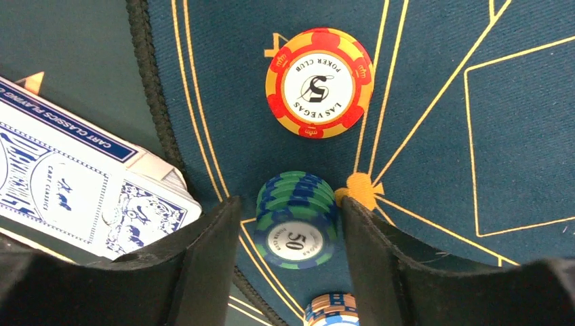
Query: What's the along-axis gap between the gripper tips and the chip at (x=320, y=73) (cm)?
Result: 1.6cm
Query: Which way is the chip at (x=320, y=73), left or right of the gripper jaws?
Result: right
